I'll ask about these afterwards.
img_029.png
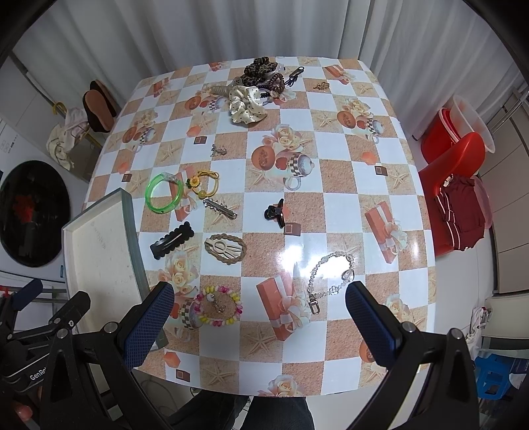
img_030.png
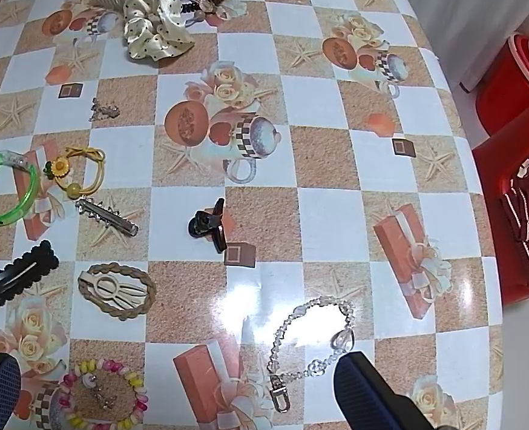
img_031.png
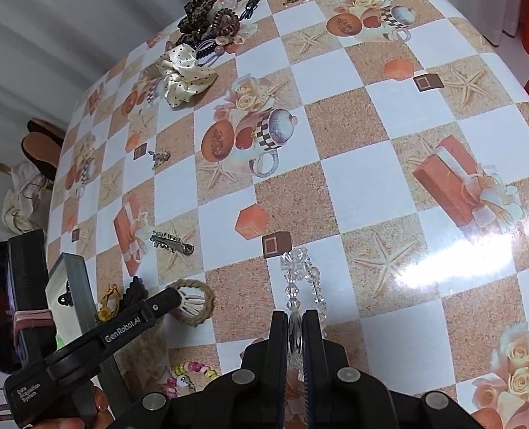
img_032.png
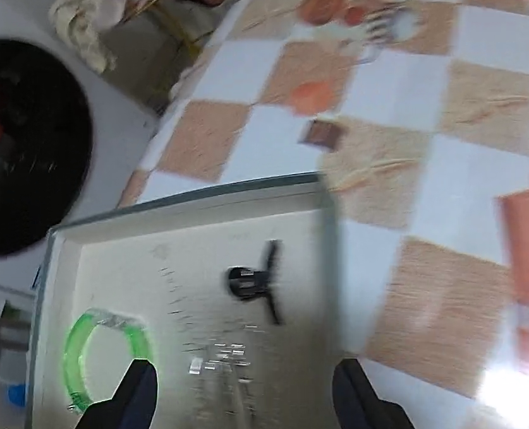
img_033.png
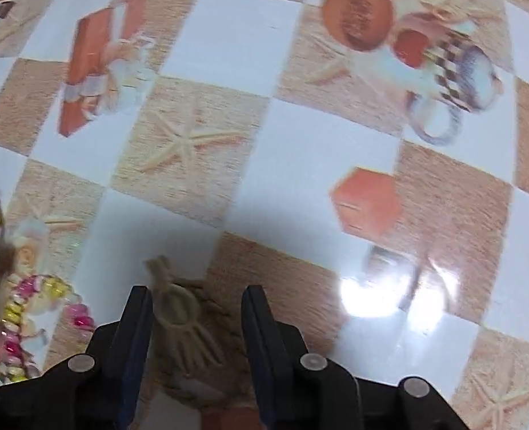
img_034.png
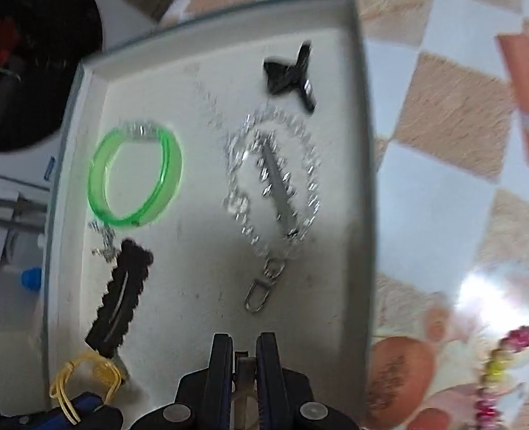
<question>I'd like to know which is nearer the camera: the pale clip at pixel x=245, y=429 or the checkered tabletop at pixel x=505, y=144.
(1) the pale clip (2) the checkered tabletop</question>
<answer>(1)</answer>
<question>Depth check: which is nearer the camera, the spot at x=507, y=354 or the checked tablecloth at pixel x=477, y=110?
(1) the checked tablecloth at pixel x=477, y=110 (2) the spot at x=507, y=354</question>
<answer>(2)</answer>
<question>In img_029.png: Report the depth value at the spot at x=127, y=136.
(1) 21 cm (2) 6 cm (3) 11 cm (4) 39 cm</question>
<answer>(4)</answer>
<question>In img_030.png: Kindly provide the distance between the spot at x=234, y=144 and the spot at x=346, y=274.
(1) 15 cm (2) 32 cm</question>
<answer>(1)</answer>
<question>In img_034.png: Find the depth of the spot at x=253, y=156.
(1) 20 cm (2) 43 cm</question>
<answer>(1)</answer>
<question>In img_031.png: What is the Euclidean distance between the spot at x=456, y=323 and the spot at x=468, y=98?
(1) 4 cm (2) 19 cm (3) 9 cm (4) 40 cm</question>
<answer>(2)</answer>
